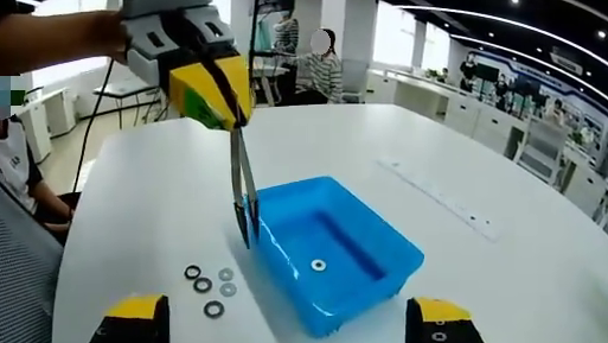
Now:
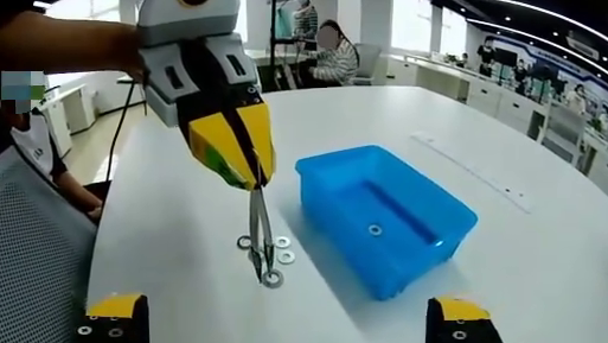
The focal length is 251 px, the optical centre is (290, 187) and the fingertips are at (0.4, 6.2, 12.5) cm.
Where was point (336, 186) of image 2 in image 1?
[284, 218]
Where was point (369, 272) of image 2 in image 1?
[304, 310]
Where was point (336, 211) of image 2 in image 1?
[279, 245]
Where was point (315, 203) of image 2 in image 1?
[262, 235]
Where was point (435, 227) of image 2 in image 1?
[383, 262]
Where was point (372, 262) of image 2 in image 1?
[305, 303]
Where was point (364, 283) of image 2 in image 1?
[301, 320]
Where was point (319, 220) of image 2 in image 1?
[264, 252]
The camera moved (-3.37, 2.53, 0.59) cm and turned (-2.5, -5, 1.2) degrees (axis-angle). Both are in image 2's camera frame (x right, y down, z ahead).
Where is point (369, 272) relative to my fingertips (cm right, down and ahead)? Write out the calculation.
In image 1: (304, 310)
Lens distortion: too large to triangulate
Depth by eye ≈ 18.7 cm
Right of the camera ≈ 6.3 cm
Down from the camera ≈ 6.8 cm
Offset = (right, down, depth) - fingertips = (6.3, 6.8, 18.7) - (0.4, 6.2, 12.5) = (5.9, 0.6, 6.2) cm
Between the fingers? no
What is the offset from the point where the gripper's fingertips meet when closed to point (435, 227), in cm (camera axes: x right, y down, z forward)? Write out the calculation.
In image 1: (383, 262)
Lens distortion: too large to triangulate
Depth by eye ≈ 23.5 cm
Right of the camera ≈ 15.6 cm
Down from the camera ≈ 4.3 cm
Offset = (right, down, depth) - fingertips = (15.6, 4.3, 23.5) - (0.4, 6.2, 12.5) = (15.2, -1.9, 11.0) cm
Between the fingers? no
